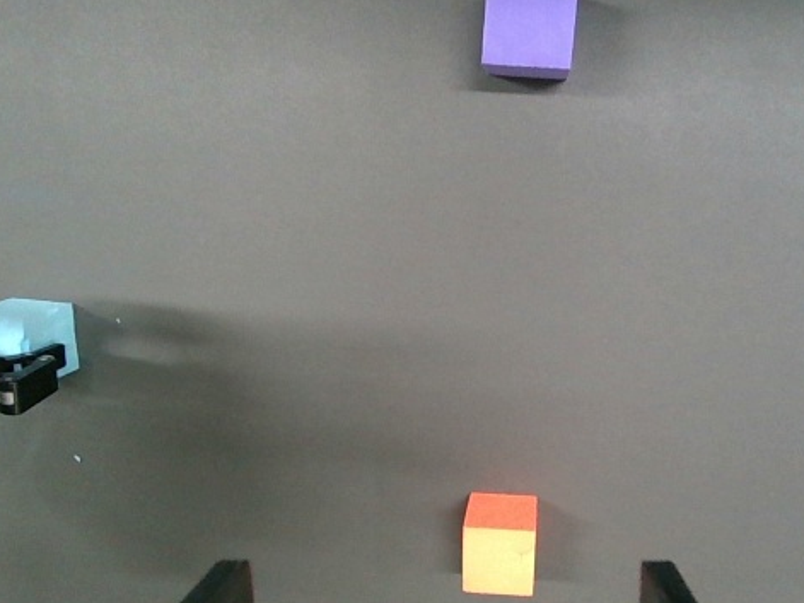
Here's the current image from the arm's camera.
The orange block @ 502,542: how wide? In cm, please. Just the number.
6.3
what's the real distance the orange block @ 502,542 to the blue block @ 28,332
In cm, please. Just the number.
42.8
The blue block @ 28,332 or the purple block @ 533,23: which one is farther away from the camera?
blue block
